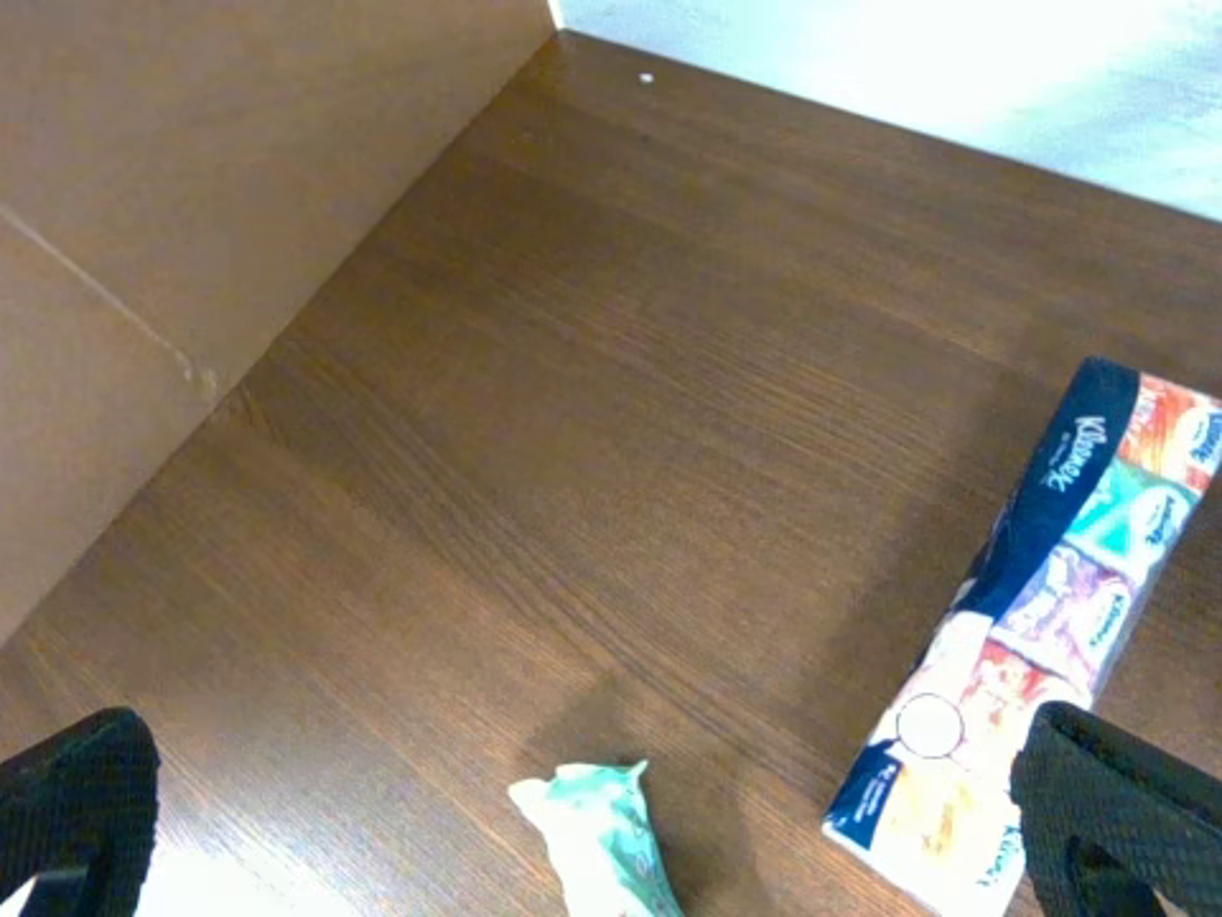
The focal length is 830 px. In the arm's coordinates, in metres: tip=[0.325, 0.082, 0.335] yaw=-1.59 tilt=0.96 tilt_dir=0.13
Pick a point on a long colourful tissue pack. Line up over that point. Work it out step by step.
Long colourful tissue pack: at (1139, 436)
Spot straight below the gripper: (767, 860)
Offset right in the picture ≈ 0.189 m
Offset up in the picture ≈ 0.176 m
Picture right, in the arm's axes = (cos(yaw), sin(yaw)) = (cos(-1.59), sin(-1.59)) = (-0.019, -1.000)
Picture up, in the arm's axes = (-sin(yaw), cos(yaw)) = (1.000, -0.019)
Move = offset right * picture right + offset up * picture up = 0.189 * (-0.019, -1.000) + 0.176 * (1.000, -0.019) = (0.172, -0.192) m
New position = tip + move = (0.325, 0.082) + (0.172, -0.192) = (0.497, -0.110) m
Length of the move = sqrt(0.172^2 + (-0.192)^2) = 0.258 m
Lined up before moving (within 0.02 m)? 0.258 >= 0.02, so no
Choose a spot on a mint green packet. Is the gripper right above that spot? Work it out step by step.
Mint green packet: at (584, 811)
Spot straight below the gripper: (767, 860)
Offset right in the picture ≈ -0.079 m
Offset up in the picture ≈ 0.019 m
Picture right, in the arm's axes = (cos(yaw), sin(yaw)) = (cos(-1.59), sin(-1.59)) = (-0.019, -1.000)
Picture up, in the arm's axes = (-sin(yaw), cos(yaw)) = (1.000, -0.019)
Move = offset right * picture right + offset up * picture up = -0.079 * (-0.019, -1.000) + 0.019 * (1.000, -0.019) = (0.021, 0.079) m
New position = tip + move = (0.325, 0.082) + (0.021, 0.079) = (0.346, 0.161) m
Length of the move = sqrt(0.021^2 + 0.079^2) = 0.082 m
Lined up (within 0.02 m)? 0.082 >= 0.02, so no
